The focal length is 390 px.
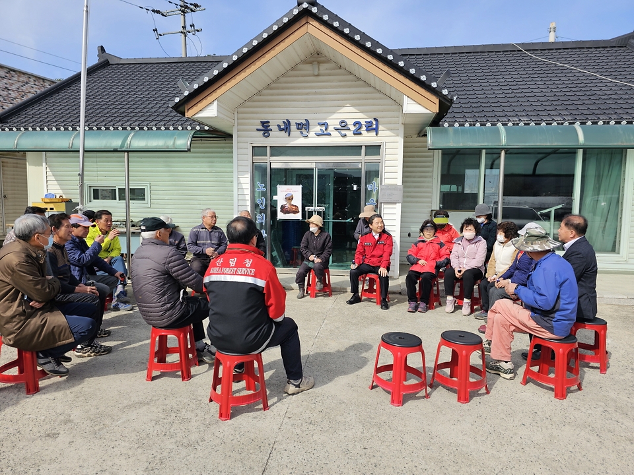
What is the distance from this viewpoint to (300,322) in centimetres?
544

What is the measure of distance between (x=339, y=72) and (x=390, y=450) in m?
6.75

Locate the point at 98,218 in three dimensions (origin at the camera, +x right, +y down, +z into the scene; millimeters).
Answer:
(-3274, -291, 5895)

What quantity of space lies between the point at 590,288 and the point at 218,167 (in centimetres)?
858

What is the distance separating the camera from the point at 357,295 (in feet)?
21.0

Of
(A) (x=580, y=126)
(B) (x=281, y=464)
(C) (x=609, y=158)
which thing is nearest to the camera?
(B) (x=281, y=464)

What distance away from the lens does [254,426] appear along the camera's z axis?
9.78 feet

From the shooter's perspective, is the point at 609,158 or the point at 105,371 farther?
the point at 609,158

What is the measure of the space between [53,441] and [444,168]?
8.85 meters

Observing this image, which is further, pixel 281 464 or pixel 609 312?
pixel 609 312

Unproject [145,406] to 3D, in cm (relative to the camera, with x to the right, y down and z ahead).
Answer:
(-142, 140, 327)

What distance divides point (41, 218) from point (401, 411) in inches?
138

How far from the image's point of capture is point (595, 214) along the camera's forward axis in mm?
8867

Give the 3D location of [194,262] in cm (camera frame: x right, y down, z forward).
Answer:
(-202, 42, 651)

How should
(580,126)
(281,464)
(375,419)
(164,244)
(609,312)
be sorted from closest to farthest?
(281,464), (375,419), (164,244), (609,312), (580,126)

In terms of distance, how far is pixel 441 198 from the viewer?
9555mm

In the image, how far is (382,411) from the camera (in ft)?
10.5

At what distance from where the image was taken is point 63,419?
3078 mm

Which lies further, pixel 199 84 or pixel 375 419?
pixel 199 84

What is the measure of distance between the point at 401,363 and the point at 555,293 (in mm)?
1471

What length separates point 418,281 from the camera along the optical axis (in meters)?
6.34

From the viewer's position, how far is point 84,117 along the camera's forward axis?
734 cm

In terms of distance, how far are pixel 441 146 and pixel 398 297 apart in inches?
109
